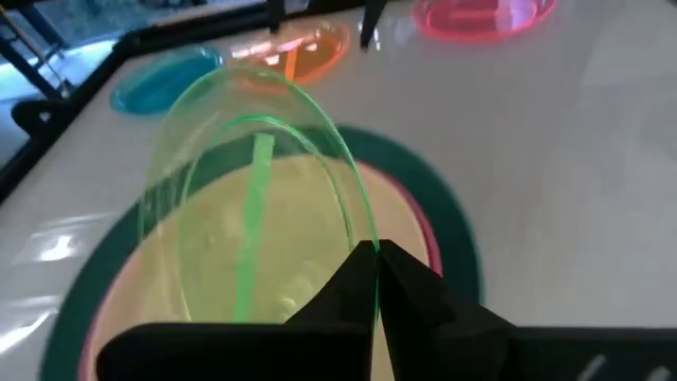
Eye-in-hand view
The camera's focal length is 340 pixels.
Is it the case that the spot at pixel (514,174) lies farther from the camera than the spot at pixel (49,66)? -> no
From where this photo was taken, how far away is the spot at pixel (561,309)? -> 18.4 cm
Compute the depth of the spot at pixel (623,115) in camera coordinates. -> 25.8 cm
From where the camera stands, is the spot at pixel (650,100) or the spot at pixel (101,222) closer? -> the spot at pixel (650,100)
I'd like to know the distance between the spot at pixel (623,115) and the spot at pixel (561,309). -> 17.1 cm
The spot at pixel (288,51) is less than 20 cm from camera, true? -> no
